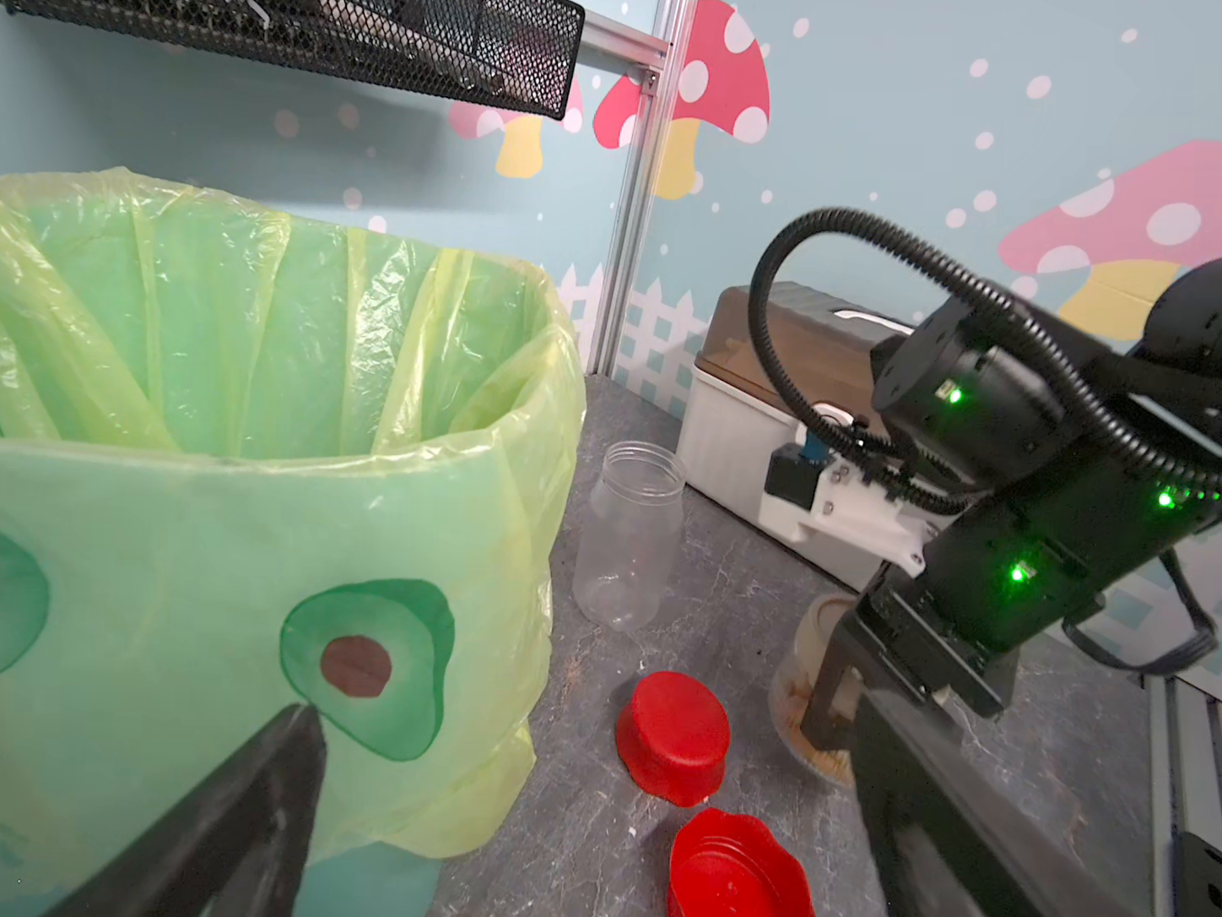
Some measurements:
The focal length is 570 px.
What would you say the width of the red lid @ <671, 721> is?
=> 6.5 cm.
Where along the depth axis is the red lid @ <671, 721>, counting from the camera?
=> 35.1 cm.
